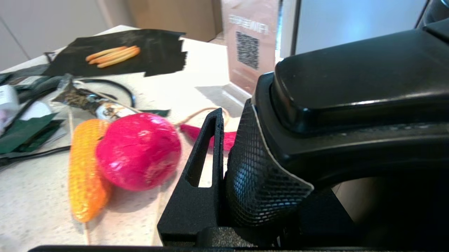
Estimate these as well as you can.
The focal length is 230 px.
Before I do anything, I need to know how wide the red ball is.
About 3.0 inches.

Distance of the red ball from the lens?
It's 8.0 inches away.

